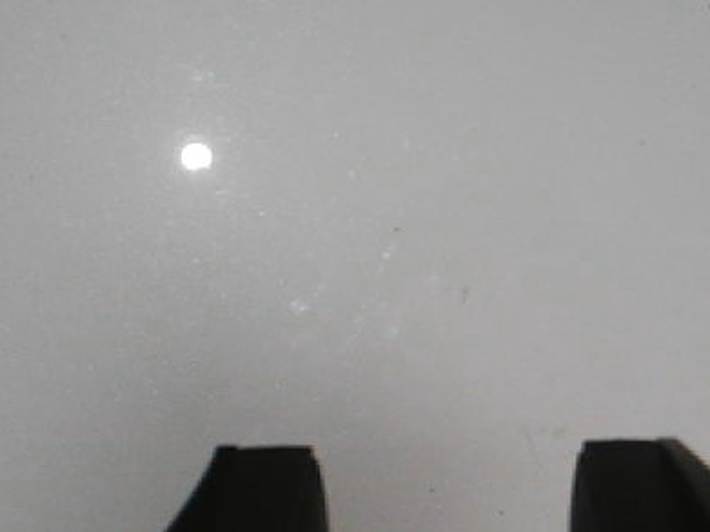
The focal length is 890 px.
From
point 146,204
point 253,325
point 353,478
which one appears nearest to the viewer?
point 353,478

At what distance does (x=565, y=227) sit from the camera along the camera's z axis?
0.35 metres

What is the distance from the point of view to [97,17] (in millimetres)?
393

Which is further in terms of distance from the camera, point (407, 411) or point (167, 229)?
point (167, 229)

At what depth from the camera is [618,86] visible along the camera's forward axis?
15.04 inches

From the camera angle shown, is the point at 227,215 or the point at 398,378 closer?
the point at 398,378

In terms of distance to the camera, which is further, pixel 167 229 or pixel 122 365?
pixel 167 229

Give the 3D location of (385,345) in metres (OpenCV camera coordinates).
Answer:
(0.011, 0.029, 0.329)

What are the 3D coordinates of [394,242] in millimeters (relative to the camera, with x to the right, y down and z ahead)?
(16, -9, 348)

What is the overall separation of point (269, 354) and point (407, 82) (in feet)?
0.44

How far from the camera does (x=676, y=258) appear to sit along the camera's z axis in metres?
0.35

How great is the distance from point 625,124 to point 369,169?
11.2cm

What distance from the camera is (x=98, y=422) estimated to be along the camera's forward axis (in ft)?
1.04

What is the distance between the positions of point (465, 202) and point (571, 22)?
0.11 metres

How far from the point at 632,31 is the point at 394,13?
0.11m

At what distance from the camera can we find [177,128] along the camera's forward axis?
14.56 inches

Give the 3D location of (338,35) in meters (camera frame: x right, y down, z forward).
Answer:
(-0.007, -0.100, 0.391)

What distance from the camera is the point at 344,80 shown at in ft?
1.25

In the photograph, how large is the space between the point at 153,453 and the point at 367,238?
0.11m

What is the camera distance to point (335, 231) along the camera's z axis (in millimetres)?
350

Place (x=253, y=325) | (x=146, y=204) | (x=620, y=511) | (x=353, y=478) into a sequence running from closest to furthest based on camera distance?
(x=620, y=511)
(x=353, y=478)
(x=253, y=325)
(x=146, y=204)

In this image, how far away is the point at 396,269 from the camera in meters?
0.34
